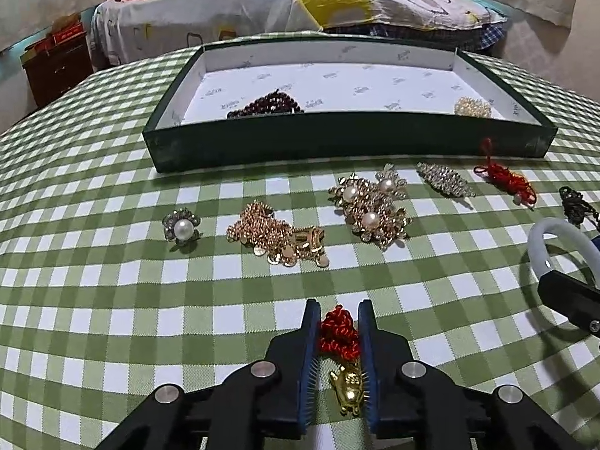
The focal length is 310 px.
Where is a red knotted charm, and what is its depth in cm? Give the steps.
Position in the image: (338, 334)
Edge pixels: (339, 304), (339, 359)
Size in the image = 359 - 304 = 55 px
Physical size ≈ 2.3 cm
Distance = focal length × physical size / size in the image = 310 × 2.3 / 55 = 13.0 cm
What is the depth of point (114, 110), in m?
0.261
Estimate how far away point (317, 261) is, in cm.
15.4
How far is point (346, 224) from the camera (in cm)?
17.2
